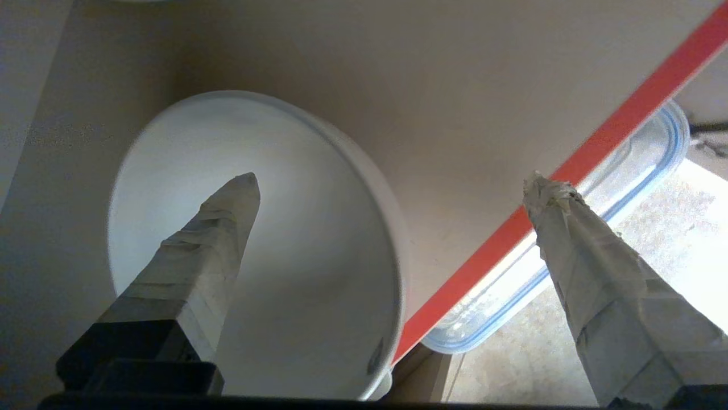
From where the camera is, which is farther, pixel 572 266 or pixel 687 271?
pixel 687 271

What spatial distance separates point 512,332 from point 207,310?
0.646 metres

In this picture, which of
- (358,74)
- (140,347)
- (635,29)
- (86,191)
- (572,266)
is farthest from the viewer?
(86,191)

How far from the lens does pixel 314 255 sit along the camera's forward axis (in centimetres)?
16.8

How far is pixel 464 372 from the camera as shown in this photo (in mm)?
668

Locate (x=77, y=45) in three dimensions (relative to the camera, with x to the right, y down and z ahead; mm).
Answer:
(-165, -91, 205)

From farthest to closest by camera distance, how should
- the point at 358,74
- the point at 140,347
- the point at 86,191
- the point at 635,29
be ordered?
the point at 86,191 → the point at 358,74 → the point at 635,29 → the point at 140,347

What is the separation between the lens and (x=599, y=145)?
5.24 inches

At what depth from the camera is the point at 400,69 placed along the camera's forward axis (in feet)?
0.493

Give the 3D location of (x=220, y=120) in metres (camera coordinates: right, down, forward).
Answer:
(-0.051, -0.030, 0.127)

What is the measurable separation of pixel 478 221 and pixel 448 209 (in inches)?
0.51

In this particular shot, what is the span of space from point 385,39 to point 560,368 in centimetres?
64.9

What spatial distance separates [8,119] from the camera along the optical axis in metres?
0.215

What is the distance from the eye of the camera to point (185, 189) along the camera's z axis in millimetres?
147

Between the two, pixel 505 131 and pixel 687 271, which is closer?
pixel 505 131

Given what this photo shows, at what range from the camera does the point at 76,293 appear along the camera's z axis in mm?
250

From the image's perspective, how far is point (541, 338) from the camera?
2.007ft

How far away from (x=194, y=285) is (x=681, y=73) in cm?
16.1

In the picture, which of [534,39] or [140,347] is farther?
[534,39]

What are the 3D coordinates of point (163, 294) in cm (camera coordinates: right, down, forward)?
(-4.4, 1.9, 7.8)

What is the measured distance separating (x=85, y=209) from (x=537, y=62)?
10.58 inches

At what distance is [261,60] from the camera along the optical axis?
0.566 ft

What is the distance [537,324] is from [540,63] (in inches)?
23.00
